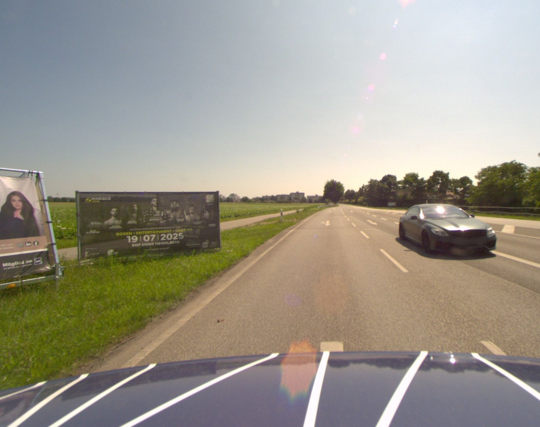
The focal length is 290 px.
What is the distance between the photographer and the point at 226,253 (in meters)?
9.59

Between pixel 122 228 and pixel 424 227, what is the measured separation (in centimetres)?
882

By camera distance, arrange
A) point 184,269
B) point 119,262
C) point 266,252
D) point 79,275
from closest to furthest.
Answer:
point 79,275, point 184,269, point 119,262, point 266,252

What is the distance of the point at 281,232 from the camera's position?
15.9 m

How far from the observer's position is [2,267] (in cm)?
574

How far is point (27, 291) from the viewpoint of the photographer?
5.67m

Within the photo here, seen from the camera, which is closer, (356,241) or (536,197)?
(356,241)

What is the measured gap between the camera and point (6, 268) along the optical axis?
5.81m

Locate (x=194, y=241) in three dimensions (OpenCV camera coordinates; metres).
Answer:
(-2.08, 0.81, 9.25)

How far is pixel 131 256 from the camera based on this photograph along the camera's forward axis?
879cm

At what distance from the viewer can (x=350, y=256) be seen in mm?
8501

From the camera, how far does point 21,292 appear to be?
570 cm

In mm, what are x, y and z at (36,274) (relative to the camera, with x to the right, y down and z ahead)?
(-3659, 985, 5598)

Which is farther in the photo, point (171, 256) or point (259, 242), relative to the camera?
point (259, 242)

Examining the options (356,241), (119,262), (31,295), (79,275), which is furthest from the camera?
(356,241)

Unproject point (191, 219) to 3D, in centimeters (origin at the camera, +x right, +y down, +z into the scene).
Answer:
(-214, 16, 912)

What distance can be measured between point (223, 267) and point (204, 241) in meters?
1.88

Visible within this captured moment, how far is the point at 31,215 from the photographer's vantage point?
6.34 m

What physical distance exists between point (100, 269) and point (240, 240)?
238 inches

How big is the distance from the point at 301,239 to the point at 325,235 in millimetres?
1673

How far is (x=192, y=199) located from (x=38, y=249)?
3.60 metres

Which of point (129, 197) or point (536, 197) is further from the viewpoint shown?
point (536, 197)

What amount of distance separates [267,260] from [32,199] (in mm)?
5168
